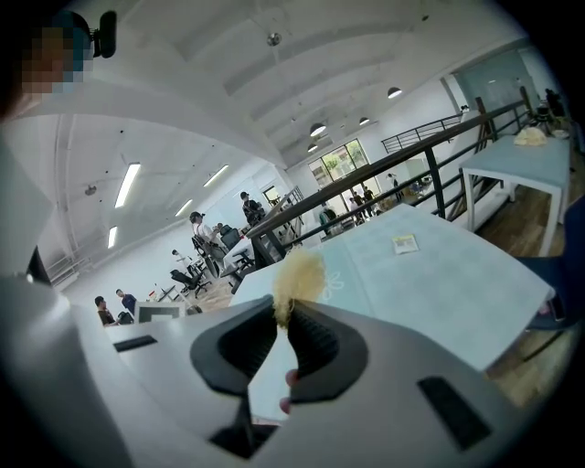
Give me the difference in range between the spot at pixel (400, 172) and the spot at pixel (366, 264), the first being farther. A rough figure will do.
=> 4.8 m
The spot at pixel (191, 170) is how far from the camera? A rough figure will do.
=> 4.1 m
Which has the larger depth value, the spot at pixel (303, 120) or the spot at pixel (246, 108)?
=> the spot at pixel (303, 120)
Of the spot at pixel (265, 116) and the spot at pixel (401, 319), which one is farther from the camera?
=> the spot at pixel (265, 116)
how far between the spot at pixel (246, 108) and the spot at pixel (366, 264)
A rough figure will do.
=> 4.2 m
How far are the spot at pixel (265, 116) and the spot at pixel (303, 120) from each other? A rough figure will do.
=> 2.0 m
